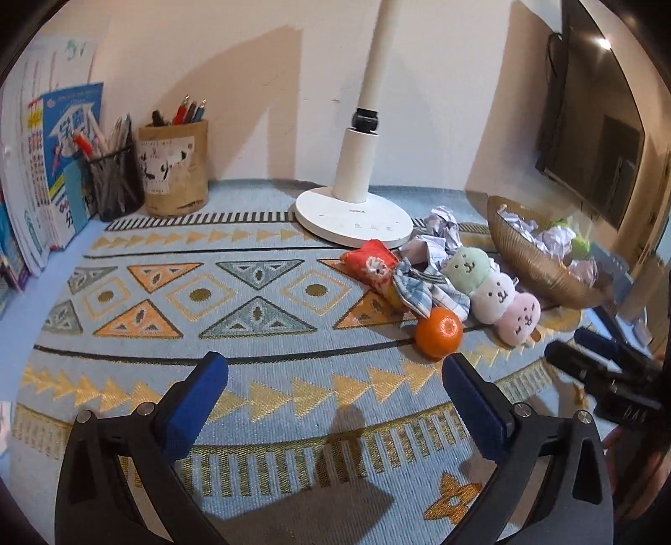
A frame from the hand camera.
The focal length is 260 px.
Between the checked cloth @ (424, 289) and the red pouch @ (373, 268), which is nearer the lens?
The checked cloth
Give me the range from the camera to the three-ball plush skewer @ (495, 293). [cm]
~20.0 centimetres
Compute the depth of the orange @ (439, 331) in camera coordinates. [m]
~0.170 metres
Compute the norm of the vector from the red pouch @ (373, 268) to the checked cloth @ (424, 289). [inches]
~2.1 inches
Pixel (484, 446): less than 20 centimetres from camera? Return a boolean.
True
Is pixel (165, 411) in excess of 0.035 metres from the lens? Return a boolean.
True
